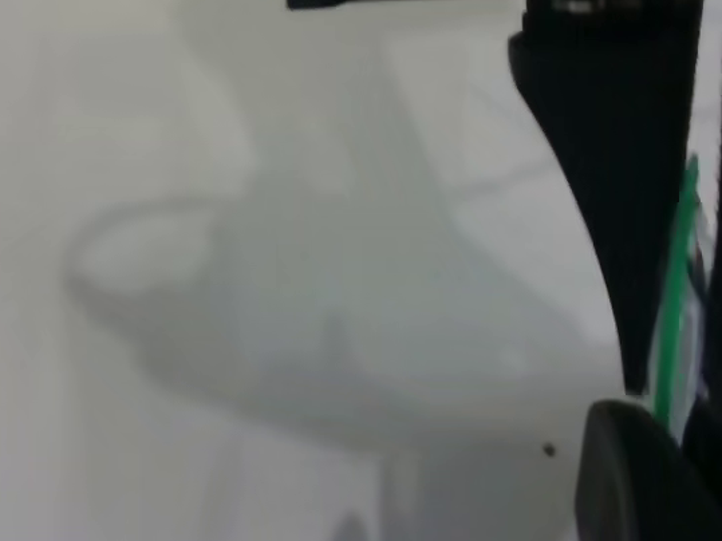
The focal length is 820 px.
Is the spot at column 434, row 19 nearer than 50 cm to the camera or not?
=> Yep
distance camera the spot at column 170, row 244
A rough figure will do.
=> 30 cm
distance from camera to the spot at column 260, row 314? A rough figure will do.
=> 29 cm
